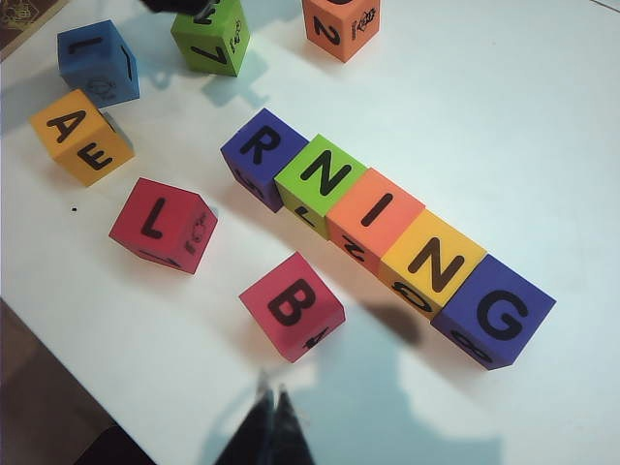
Looking through the camera, the row R-N-I-N-G @ (387, 237) is about 302 mm away.
The estimated depth of the spot at pixel (181, 30) from the camera is 387 mm.
Looking at the spot at pixel (46, 146) and the spot at pixel (482, 406), the one further back is the spot at pixel (46, 146).
The spot at pixel (541, 424) has a depth from the camera of 298 mm.
As the crow flies, the spot at pixel (541, 424) to the row R-N-I-N-G @ (387, 237) is 162 mm.
distance from the spot at pixel (181, 30) to the spot at pixel (46, 146) is roughly 149 mm
The spot at pixel (289, 393) lies at roughly 318 mm from the camera.
